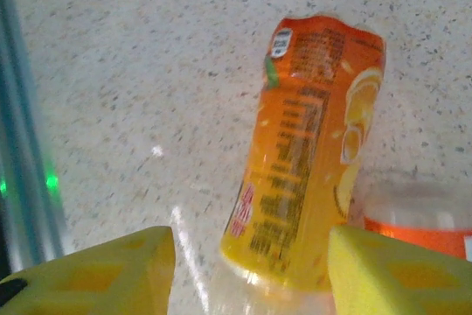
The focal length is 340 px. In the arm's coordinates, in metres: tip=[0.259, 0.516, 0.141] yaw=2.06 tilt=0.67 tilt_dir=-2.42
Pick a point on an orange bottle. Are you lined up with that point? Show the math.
Orange bottle: pixel (314, 182)
Going straight down, the gripper lands at: (275, 219)
Error right in the image ≈ 0.018 m
Error up in the image ≈ 0.017 m
Image right, in the arm's axes = (cos(yaw), sin(yaw)) = (cos(2.06), sin(2.06)) = (-0.470, 0.883)
Image up, in the arm's axes = (-sin(yaw), cos(yaw)) = (-0.883, -0.470)
Move = error right · image right + error up · image up = 0.018 · (-0.470, 0.883) + 0.017 · (-0.883, -0.470) = (-0.023, 0.008) m
Goal = tip + move = (0.259, 0.516) + (-0.023, 0.008) = (0.236, 0.524) m
Length of the move = √((-0.023)² + 0.008²) = 0.024 m
Lined up (within 0.02 m)? 0.024 ≥ 0.02, so no
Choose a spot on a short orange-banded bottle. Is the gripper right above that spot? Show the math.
Short orange-banded bottle: pixel (431, 221)
Going straight down, the gripper lands at: (275, 219)
Error right in the image ≈ 0.064 m
Error up in the image ≈ 0.000 m
Image right, in the arm's axes = (cos(yaw), sin(yaw)) = (cos(2.06), sin(2.06)) = (-0.470, 0.883)
Image up, in the arm's axes = (-sin(yaw), cos(yaw)) = (-0.883, -0.470)
Move = error right · image right + error up · image up = 0.064 · (-0.470, 0.883) + 0.000 · (-0.883, -0.470) = (-0.030, 0.057) m
Goal = tip + move = (0.259, 0.516) + (-0.030, 0.057) = (0.229, 0.573) m
Length of the move = √((-0.030)² + 0.057²) = 0.064 m
Lined up (within 0.02 m)? 0.064 ≥ 0.02, so no
